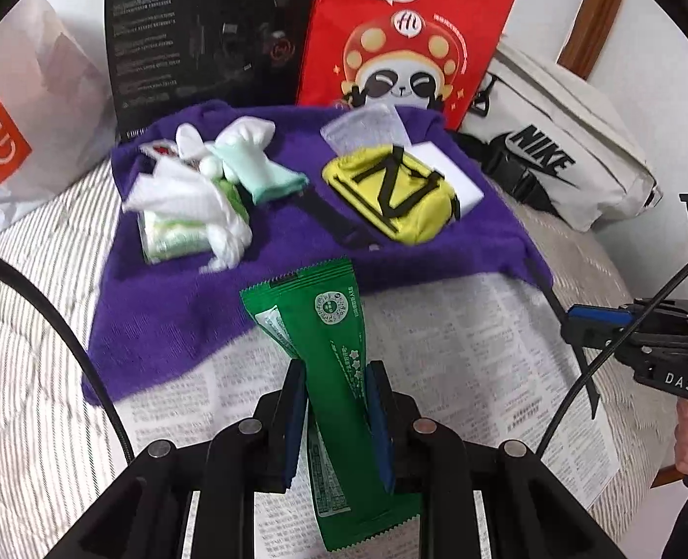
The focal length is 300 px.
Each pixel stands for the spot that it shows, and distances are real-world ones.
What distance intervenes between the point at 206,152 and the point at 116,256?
0.11 meters

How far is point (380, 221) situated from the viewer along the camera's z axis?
0.769ft

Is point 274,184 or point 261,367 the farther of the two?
point 274,184

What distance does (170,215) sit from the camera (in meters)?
0.14

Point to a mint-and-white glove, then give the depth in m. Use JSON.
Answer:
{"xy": [252, 167], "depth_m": 0.208}

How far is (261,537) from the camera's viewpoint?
110mm

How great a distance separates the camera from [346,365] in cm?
12.0

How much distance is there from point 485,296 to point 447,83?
0.27 m

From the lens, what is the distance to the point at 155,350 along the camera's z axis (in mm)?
142

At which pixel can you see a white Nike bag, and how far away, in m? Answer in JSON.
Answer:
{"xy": [560, 167], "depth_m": 0.314}

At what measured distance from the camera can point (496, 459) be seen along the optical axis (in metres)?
0.07

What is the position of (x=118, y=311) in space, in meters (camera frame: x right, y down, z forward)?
(-0.125, 0.016, 0.132)

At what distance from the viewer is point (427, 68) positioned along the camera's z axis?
284 millimetres

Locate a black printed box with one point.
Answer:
(203, 40)

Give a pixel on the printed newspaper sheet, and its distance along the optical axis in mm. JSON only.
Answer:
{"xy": [463, 344], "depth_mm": 204}

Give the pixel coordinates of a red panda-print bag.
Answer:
(403,35)

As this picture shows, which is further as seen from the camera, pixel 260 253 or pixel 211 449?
pixel 260 253

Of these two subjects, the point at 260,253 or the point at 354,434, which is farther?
the point at 260,253

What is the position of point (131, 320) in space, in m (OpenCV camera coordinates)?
(-0.117, 0.021, 0.135)

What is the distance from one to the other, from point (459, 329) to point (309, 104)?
0.28 meters

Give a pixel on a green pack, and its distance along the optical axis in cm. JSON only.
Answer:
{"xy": [183, 216], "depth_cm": 14.9}

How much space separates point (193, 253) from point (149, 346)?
76 mm

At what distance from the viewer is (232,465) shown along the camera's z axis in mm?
59
